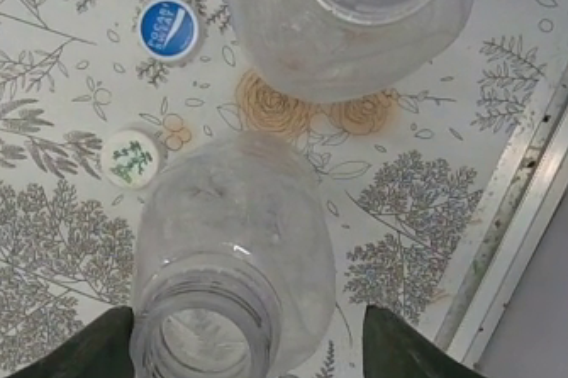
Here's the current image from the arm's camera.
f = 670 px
- Measuring distance in pixels from the image's bottom edge, which of the white cap located at (131, 158) or the blue cap located at (170, 31) is closer?
- The white cap.
- If the image is covered over from the bottom upward, is the blue cap located at (170, 31) hidden before the white cap located at (131, 158)?
- No.
